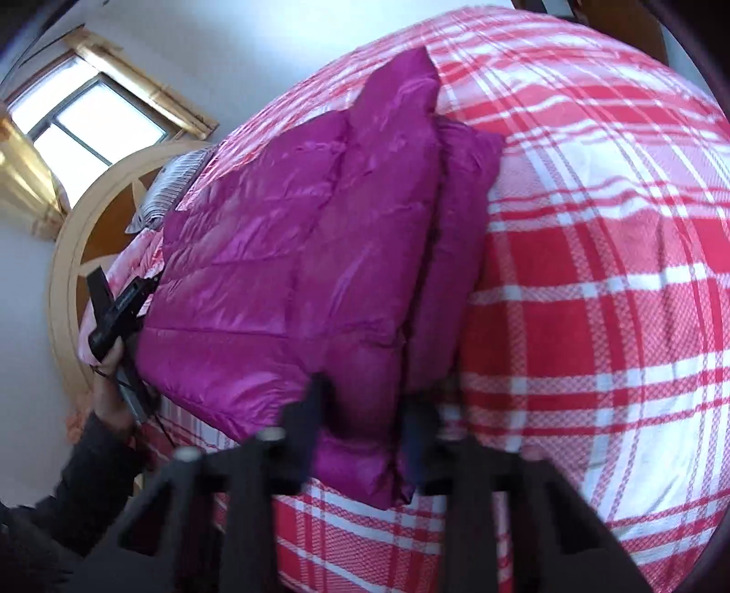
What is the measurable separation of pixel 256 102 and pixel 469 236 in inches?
100.93

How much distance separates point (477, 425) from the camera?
0.131 metres

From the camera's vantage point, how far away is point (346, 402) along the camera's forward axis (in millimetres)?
113

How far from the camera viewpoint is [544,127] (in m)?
0.157

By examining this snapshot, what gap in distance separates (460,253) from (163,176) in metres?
1.799

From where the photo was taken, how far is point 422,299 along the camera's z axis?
12.9cm

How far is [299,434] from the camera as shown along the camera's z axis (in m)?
0.080

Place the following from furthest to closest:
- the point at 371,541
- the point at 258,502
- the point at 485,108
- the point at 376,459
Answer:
the point at 485,108, the point at 371,541, the point at 376,459, the point at 258,502

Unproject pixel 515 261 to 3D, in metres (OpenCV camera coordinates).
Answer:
(0.091, -0.030, 0.142)

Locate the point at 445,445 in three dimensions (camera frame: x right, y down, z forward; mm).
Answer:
(25, 38, 72)

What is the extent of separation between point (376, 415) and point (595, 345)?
0.115m

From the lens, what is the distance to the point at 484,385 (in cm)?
13.4

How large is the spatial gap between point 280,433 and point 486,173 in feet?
0.630

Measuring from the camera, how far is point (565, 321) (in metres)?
0.116

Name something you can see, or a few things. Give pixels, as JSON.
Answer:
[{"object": "window", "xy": [86, 119]}, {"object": "rounded wooden headboard", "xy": [68, 255]}, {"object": "dark sleeve", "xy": [86, 465]}]

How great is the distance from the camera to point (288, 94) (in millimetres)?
918

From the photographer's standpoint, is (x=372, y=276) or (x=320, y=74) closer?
(x=372, y=276)
